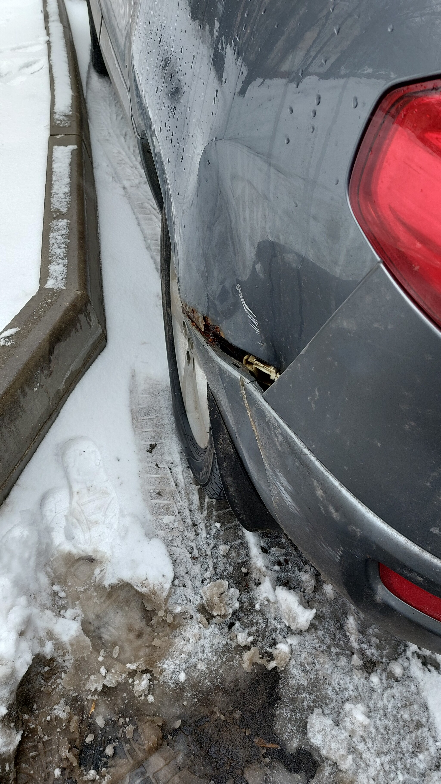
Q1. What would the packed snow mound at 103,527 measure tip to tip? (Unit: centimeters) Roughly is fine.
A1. 34

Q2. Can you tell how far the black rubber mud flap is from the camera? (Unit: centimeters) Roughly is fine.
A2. 106

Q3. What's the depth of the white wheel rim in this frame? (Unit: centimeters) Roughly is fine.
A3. 128

